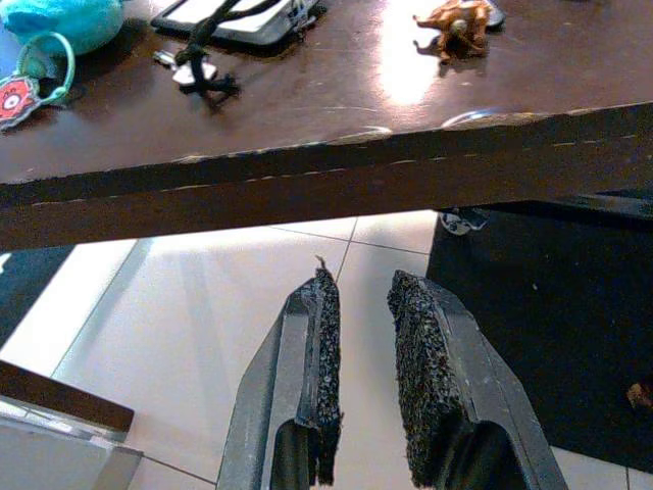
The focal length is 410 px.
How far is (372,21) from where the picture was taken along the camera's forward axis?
8.92 inches

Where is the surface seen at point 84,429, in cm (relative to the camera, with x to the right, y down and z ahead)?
(-47.1, 37.2, 78.8)

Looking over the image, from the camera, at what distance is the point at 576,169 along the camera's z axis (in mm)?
190

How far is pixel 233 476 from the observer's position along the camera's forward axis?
61 millimetres

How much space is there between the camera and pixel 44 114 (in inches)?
9.25

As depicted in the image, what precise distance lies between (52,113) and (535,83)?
0.257m

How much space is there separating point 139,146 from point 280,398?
178mm

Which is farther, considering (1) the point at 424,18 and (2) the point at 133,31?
(2) the point at 133,31

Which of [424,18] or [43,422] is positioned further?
[43,422]

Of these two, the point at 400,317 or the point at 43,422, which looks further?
the point at 43,422

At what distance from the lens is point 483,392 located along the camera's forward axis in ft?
0.226

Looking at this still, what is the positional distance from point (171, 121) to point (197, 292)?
0.850 metres

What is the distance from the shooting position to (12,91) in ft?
0.778

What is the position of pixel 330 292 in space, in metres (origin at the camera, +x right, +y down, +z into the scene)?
(0.001, 0.013, 0.096)

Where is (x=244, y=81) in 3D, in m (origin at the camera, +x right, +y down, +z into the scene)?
(-0.043, -0.085, 0.218)

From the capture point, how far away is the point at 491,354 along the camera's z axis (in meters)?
0.077

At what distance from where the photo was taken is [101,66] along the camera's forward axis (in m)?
0.255

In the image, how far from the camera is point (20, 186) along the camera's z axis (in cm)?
20.8

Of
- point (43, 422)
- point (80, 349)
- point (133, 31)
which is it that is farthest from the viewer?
point (80, 349)

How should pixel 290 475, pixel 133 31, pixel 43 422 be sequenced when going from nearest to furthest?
1. pixel 290 475
2. pixel 133 31
3. pixel 43 422

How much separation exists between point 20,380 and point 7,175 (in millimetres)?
589

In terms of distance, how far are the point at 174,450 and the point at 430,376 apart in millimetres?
888

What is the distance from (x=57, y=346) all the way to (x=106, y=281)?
0.194 metres
